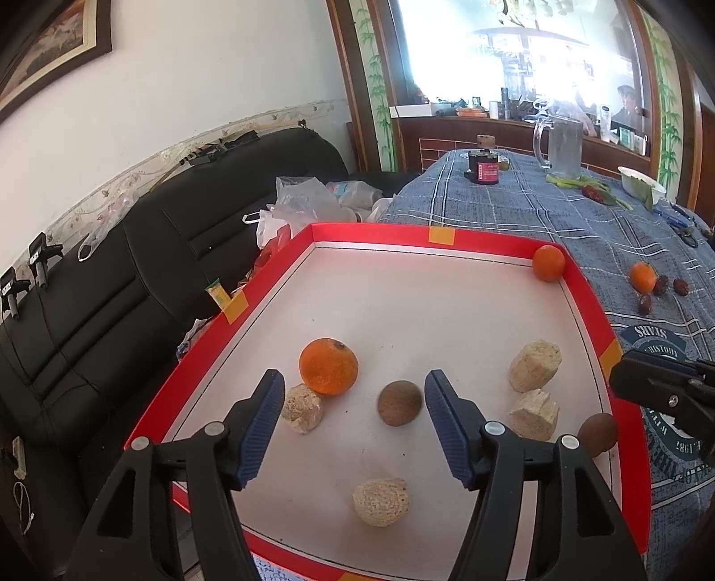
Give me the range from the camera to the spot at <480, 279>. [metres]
0.219 m
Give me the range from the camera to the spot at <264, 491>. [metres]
0.105 m
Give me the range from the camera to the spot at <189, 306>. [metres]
0.770 m
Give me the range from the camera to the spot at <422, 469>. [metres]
0.110 m
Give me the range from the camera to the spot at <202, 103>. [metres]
0.827 m
